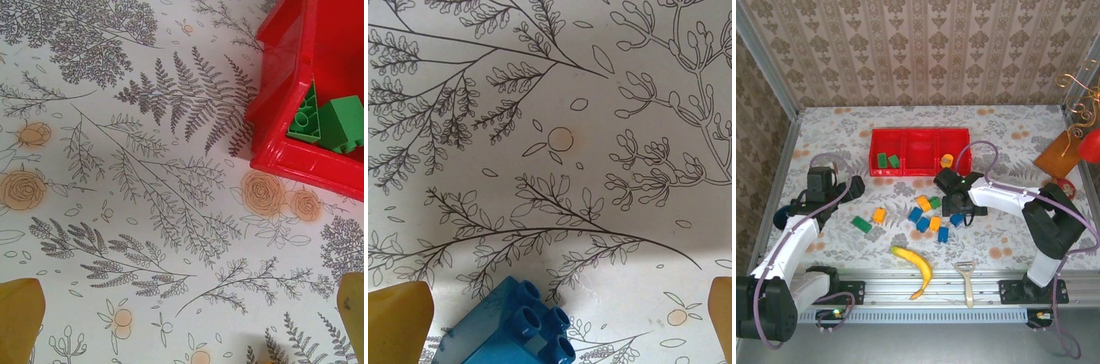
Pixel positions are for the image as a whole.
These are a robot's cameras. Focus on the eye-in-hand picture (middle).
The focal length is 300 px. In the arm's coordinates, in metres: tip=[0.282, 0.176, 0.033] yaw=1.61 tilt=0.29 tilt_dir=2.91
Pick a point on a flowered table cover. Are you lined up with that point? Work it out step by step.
Flowered table cover: at (642, 114)
Going straight down, the gripper lands at: (566, 264)
Error right in the picture ≈ 0.028 m
Error up in the picture ≈ 0.057 m
Picture right, in the arm's axes = (cos(yaw), sin(yaw)) = (cos(1.61), sin(1.61)) = (-0.039, 0.999)
Picture up, in the arm's axes = (-sin(yaw), cos(yaw)) = (-0.999, -0.039)
Move = error right × picture right + error up × picture up = 0.028 × (-0.039, 0.999) + 0.057 × (-0.999, -0.039) = (-0.058, 0.026) m
Goal = tip + move = (0.282, 0.176) + (-0.058, 0.026) = (0.224, 0.202) m
Distance to move = √((-0.058)² + 0.026²) = 0.064 m
Lined up (within 0.02 m)? 0.064 ≥ 0.02, so no
